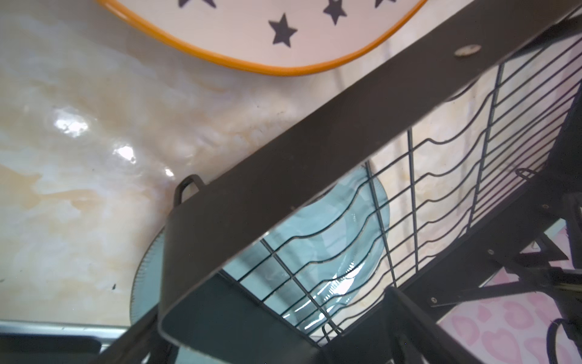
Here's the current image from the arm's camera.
### Find the distance between the teal-grey plate at (346,252) and the camera. Use inches. Round it. Return JSON.
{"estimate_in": 9}

### Which way is the teal-grey plate at (346,252), left or right of the gripper jaws? Return JSON.
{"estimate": "right"}

